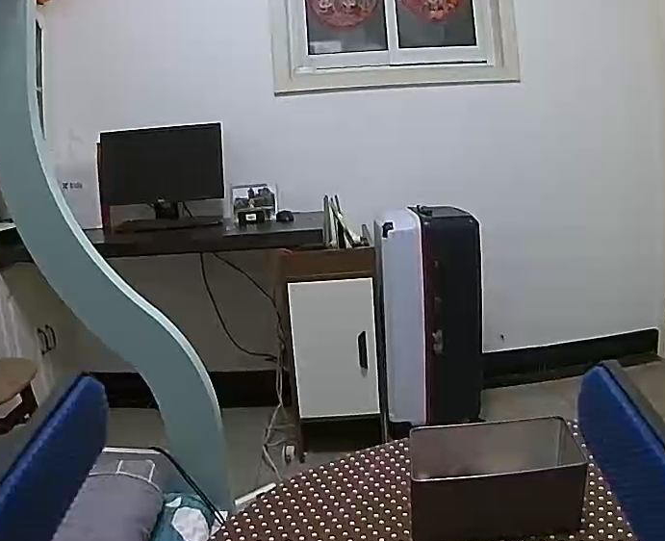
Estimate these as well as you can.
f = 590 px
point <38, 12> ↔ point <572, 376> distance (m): 2.84
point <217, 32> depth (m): 2.29
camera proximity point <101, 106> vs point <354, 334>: point <354, 334>
